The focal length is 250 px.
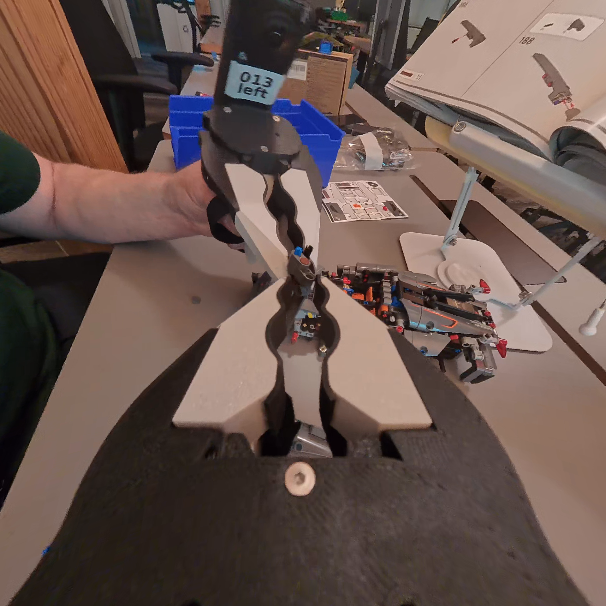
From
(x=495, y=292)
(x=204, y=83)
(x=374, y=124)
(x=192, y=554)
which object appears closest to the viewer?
(x=192, y=554)

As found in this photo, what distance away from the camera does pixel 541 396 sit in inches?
11.01

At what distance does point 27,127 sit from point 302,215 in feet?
2.130

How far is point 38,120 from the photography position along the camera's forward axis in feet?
1.549

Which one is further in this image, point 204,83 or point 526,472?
point 204,83

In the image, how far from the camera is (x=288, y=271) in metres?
0.162

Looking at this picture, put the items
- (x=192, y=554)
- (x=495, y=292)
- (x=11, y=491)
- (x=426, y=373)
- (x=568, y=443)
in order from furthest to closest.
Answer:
(x=495, y=292) → (x=568, y=443) → (x=11, y=491) → (x=426, y=373) → (x=192, y=554)

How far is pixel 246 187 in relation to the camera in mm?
177

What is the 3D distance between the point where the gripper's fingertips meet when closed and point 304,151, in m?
0.131

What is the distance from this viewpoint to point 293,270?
0.514 feet

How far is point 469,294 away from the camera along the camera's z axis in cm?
29.7

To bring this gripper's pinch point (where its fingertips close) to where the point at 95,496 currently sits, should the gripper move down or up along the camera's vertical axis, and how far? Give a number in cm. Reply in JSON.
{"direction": "down", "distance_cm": 5.3}

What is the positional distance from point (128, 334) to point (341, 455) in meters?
0.251

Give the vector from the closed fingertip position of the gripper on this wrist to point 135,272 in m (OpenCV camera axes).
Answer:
(-0.221, -0.025, 0.182)

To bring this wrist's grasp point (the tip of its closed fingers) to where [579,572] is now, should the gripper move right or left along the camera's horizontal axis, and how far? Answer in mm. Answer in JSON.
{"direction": "right", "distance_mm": 206}

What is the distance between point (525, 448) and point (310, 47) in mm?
1060

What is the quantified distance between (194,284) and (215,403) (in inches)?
11.55

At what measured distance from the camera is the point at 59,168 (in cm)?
32.4

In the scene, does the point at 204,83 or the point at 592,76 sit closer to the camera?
the point at 592,76

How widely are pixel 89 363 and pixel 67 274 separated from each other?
0.734 ft

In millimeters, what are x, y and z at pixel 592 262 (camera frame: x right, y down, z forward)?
(1626, -228, 1426)

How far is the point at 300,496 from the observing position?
0.155ft

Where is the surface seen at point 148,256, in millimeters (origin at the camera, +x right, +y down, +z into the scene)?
(-215, -64, 354)

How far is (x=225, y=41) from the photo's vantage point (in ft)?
0.527

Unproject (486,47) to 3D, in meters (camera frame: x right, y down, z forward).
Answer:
(0.200, -0.279, 0.278)

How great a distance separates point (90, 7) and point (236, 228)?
1.361 metres

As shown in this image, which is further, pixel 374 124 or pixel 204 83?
pixel 204 83
